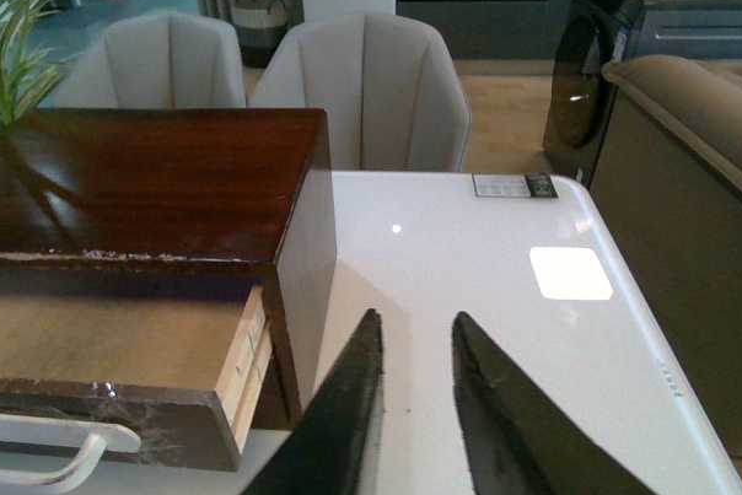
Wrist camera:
The handle @ (96, 437) lies roughly 265 millimeters from the fingertips.
The drawer @ (159, 355) lies roughly 329 millimeters from the fingertips.
